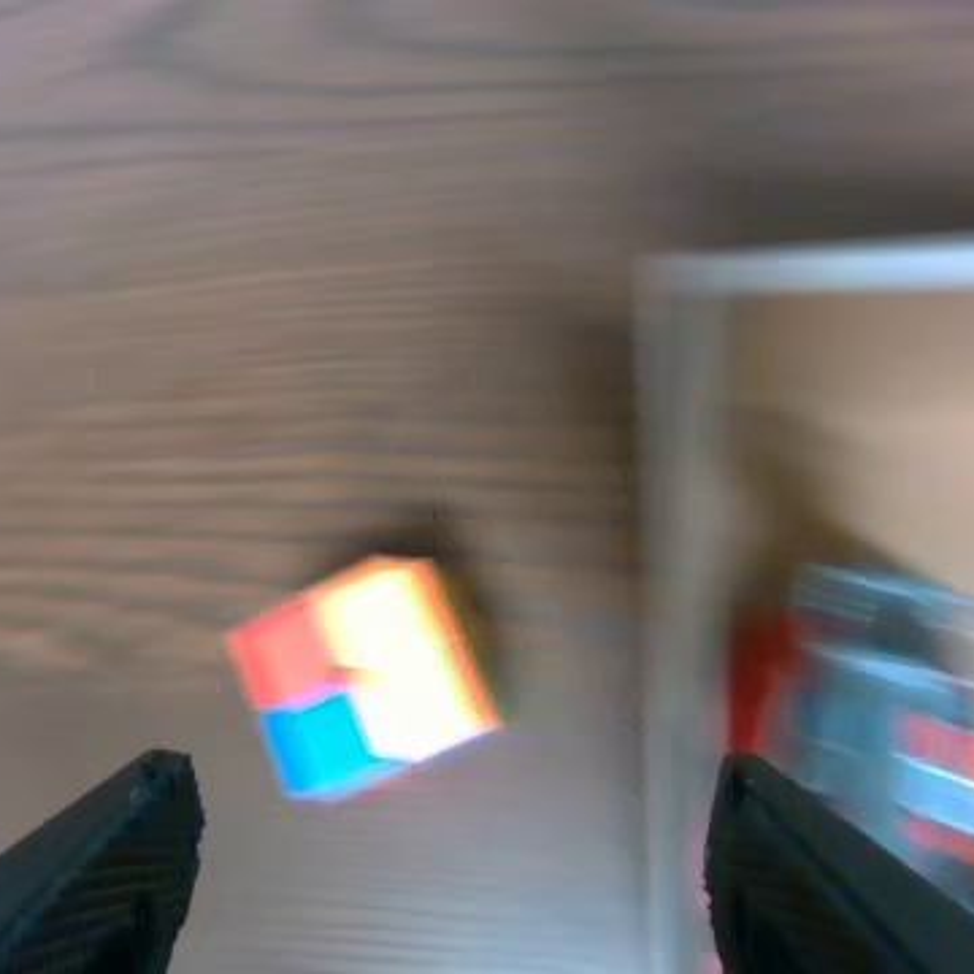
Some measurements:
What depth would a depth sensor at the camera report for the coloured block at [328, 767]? 22.7 cm
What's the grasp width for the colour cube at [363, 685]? 5.9 cm
